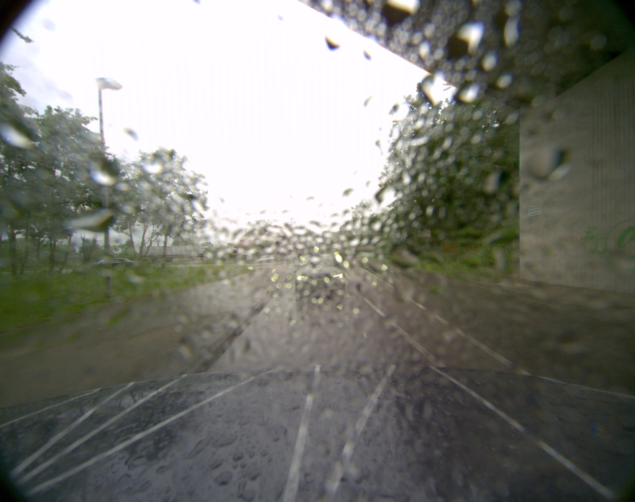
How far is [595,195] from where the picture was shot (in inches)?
261

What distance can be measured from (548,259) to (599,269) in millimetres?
1544

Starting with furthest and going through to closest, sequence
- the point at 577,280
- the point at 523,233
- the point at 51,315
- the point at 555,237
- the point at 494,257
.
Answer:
the point at 494,257, the point at 523,233, the point at 555,237, the point at 577,280, the point at 51,315

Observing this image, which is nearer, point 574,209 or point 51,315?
point 51,315

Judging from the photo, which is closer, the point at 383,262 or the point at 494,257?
the point at 494,257

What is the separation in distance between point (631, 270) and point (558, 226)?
2.29 metres

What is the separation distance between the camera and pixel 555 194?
7.82m

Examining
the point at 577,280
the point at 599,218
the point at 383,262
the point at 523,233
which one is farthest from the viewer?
the point at 383,262

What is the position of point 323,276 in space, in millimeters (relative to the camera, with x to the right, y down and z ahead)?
(170, 768, 7573)

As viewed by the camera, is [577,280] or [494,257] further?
[494,257]

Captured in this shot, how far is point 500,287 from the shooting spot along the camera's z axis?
27.0 ft

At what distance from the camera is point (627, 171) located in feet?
19.3

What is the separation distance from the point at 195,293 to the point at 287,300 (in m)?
5.24

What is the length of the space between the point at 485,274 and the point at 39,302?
15.3 m

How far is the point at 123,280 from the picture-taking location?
8.57 metres

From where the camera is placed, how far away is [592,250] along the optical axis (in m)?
6.73

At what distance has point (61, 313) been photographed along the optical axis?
552cm

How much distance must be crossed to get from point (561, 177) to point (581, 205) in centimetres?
125

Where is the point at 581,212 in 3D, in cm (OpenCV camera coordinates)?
(825, -129, 699)

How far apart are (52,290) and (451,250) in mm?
17652

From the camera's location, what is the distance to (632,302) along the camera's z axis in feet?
18.4

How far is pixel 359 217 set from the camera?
56790 mm

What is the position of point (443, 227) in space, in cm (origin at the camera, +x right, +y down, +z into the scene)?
(1137, -237, 2034)
